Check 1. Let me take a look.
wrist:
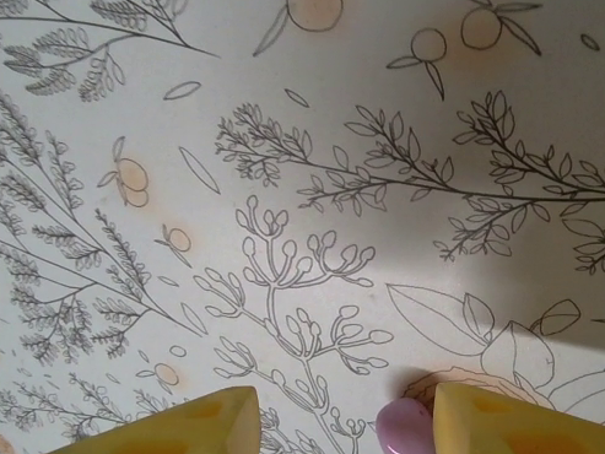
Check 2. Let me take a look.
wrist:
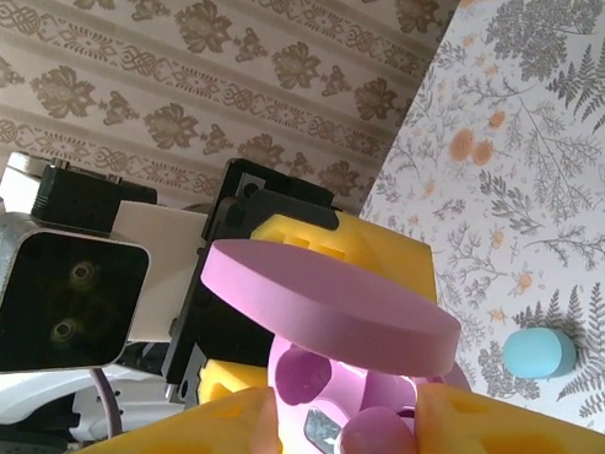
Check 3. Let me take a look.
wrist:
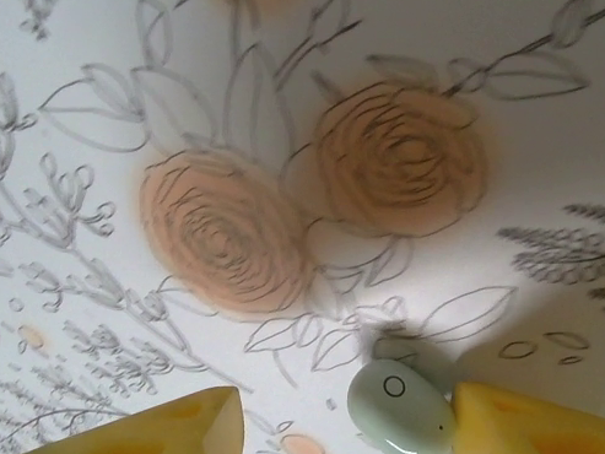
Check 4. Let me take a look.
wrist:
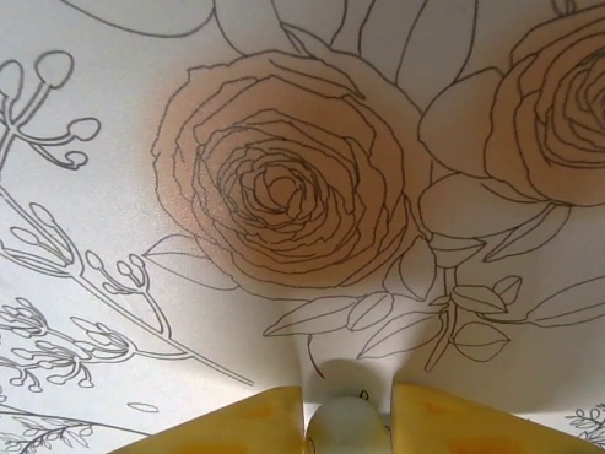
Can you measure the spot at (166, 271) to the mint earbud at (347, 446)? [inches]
My estimate is 1.8 inches.
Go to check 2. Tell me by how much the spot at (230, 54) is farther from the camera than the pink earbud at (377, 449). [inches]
Around 22.5 inches, I think.
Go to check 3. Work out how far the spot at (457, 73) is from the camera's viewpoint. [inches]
About 2.5 inches.
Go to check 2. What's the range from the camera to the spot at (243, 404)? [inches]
That's 3.3 inches.
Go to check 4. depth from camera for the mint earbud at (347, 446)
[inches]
Its depth is about 3.4 inches.
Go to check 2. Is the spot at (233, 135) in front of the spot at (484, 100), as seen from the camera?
nope
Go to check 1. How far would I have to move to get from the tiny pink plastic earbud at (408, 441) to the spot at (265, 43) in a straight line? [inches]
I'd say 3.7 inches.
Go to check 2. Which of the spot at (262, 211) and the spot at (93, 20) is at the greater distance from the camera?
The spot at (93, 20) is farther.
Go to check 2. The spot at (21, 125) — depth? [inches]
It's roughly 25.1 inches from the lens.
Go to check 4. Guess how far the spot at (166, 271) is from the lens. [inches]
3.3 inches or so.
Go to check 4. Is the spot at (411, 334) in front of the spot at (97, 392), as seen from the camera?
yep
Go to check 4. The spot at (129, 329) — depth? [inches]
Estimated at 3.7 inches.
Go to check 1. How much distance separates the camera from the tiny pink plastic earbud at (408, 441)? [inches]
I'd say 4.4 inches.
